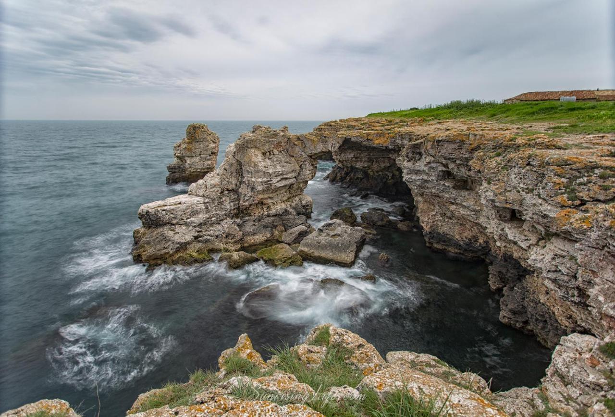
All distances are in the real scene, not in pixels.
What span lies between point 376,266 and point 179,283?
14202mm

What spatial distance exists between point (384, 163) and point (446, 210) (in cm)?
1372

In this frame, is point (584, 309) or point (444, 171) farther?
point (444, 171)

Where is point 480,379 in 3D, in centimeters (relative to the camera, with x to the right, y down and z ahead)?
(502, 498, 867)

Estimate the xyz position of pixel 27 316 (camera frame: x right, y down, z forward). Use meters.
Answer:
(-16.81, 6.49, 17.89)

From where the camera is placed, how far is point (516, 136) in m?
15.1

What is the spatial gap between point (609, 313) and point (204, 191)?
2474cm

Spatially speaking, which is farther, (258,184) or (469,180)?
(258,184)

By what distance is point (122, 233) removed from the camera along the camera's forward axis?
1156 inches

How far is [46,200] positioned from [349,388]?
48.0 m

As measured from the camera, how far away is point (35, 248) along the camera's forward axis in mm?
26016

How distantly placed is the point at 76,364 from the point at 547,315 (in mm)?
22560

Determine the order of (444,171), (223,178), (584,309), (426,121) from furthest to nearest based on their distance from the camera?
1. (426,121)
2. (223,178)
3. (444,171)
4. (584,309)

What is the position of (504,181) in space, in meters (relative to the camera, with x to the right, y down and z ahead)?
(9.19, -1.25, 13.95)

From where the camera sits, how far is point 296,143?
1129 inches

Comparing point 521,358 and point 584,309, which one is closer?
point 584,309

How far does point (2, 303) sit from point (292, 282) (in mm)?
18549

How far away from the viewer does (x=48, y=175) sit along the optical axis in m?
52.2

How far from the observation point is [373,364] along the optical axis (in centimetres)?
830

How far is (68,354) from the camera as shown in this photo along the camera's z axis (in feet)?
49.7

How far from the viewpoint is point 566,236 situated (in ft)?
36.4

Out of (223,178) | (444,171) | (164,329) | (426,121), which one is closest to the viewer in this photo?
(164,329)

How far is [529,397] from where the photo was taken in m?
8.34
